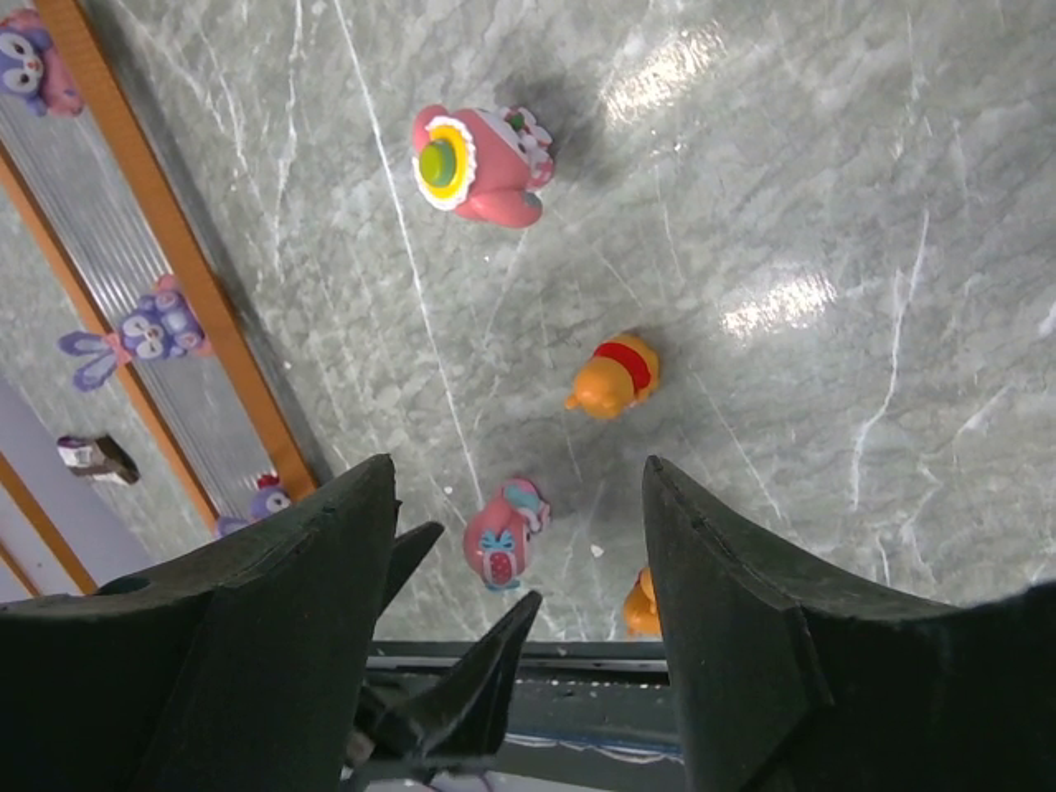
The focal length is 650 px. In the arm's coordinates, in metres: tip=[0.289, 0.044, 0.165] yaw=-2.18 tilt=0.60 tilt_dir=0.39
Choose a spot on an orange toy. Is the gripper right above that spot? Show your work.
Orange toy: at (617, 378)
Going straight down, the gripper lands at: (722, 260)
Offset right in the image ≈ -0.027 m
Offset up in the image ≈ -0.045 m
Image right, in the arm's axes = (cos(yaw), sin(yaw)) = (cos(-2.18), sin(-2.18)) = (-0.572, -0.820)
Image up, in the arm's axes = (-sin(yaw), cos(yaw)) = (0.820, -0.572)
Move = offset right × image right + offset up × image up = -0.027 × (-0.572, -0.820) + (-0.045) × (0.820, -0.572) = (-0.021, 0.048) m
New position = tip + move = (0.289, 0.044) + (-0.021, 0.048) = (0.268, 0.092) m
Length of the move = √((-0.021)² + 0.048²) = 0.052 m
Lined up (within 0.02 m)? 0.052 ≥ 0.02, so no
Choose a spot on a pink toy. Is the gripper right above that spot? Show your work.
Pink toy: at (482, 164)
Going straight down, the gripper lands at: (722, 260)
Offset right in the image ≈ -0.076 m
Offset up in the image ≈ 0.041 m
Image right, in the arm's axes = (cos(yaw), sin(yaw)) = (cos(-2.18), sin(-2.18)) = (-0.572, -0.820)
Image up, in the arm's axes = (-sin(yaw), cos(yaw)) = (0.820, -0.572)
Move = offset right × image right + offset up × image up = -0.076 × (-0.572, -0.820) + 0.041 × (0.820, -0.572) = (0.077, 0.039) m
New position = tip + move = (0.289, 0.044) + (0.077, 0.039) = (0.366, 0.083) m
Length of the move = √(0.077² + 0.039²) = 0.086 m
Lined up (within 0.02 m)? 0.086 ≥ 0.02, so no
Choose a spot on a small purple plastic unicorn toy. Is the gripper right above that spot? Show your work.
Small purple plastic unicorn toy: at (159, 330)
Going straight down, the gripper lands at: (722, 260)
Offset right in the image ≈ -0.355 m
Offset up in the image ≈ -0.099 m
Image right, in the arm's axes = (cos(yaw), sin(yaw)) = (cos(-2.18), sin(-2.18)) = (-0.572, -0.820)
Image up, in the arm's axes = (-sin(yaw), cos(yaw)) = (0.820, -0.572)
Move = offset right × image right + offset up × image up = -0.355 × (-0.572, -0.820) + (-0.099) × (0.820, -0.572) = (0.122, 0.348) m
New position = tip + move = (0.289, 0.044) + (0.122, 0.348) = (0.411, 0.392) m
Length of the move = √(0.122² + 0.348²) = 0.369 m
Lined up (within 0.02 m)? 0.369 ≥ 0.02, so no
